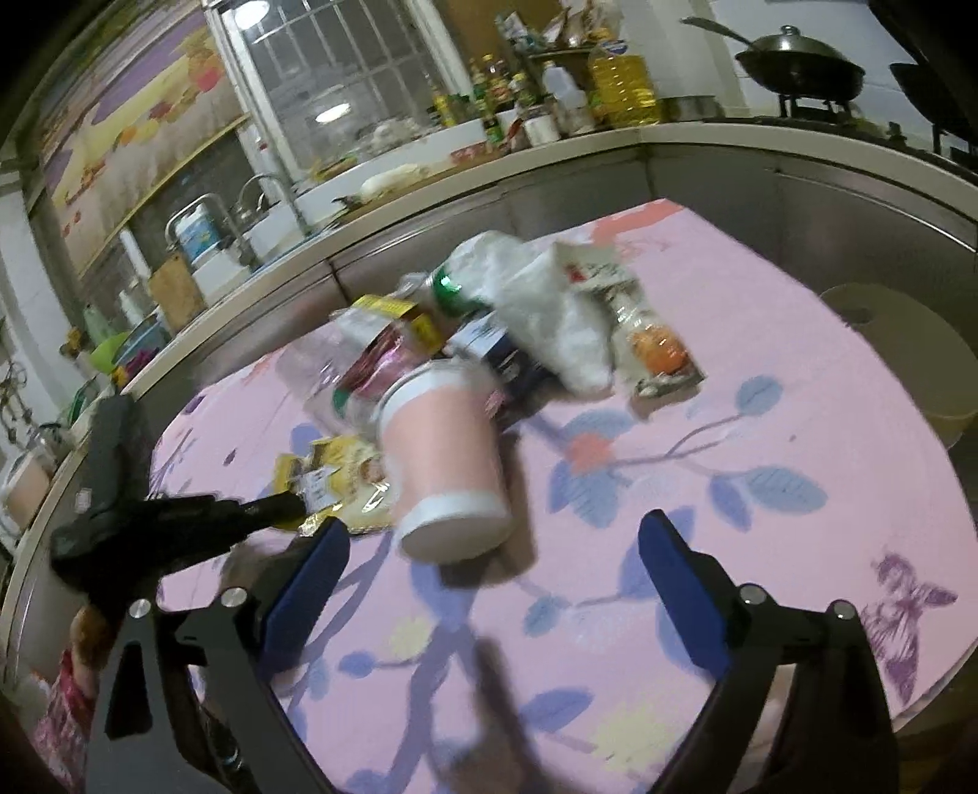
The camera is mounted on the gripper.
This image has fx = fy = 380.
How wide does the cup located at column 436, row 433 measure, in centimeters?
5.4 centimeters
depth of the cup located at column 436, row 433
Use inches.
6.7 inches
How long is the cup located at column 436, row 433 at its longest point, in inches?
3.9 inches
